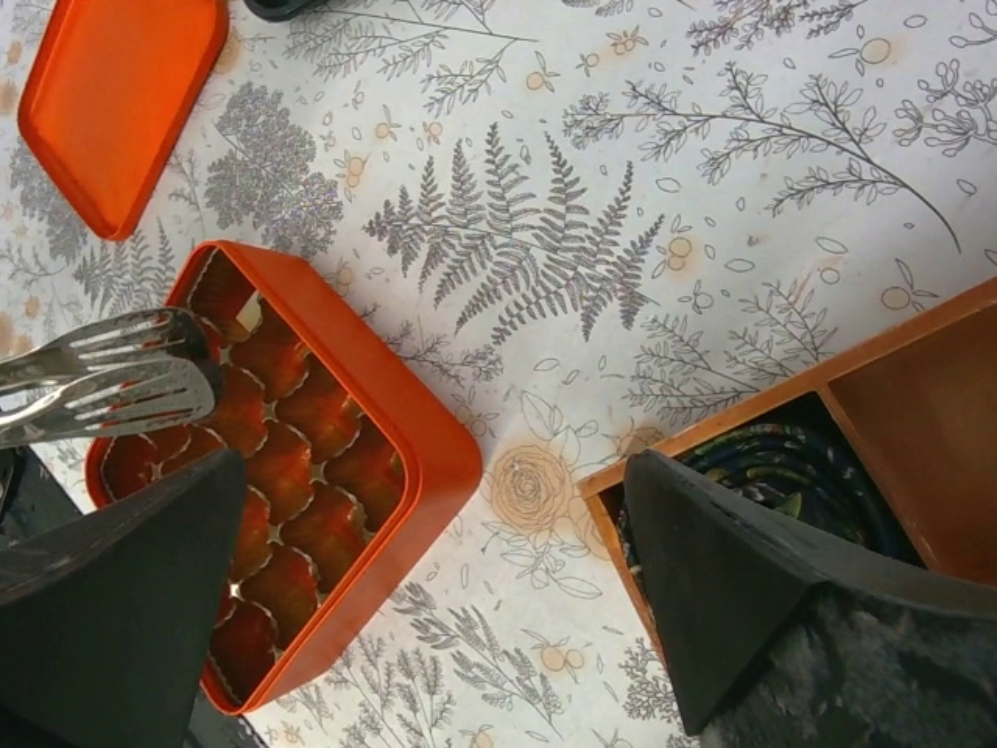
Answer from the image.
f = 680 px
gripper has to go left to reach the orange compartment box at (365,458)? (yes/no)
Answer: Yes.
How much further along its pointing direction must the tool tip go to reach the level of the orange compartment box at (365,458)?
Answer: 9.6 cm.
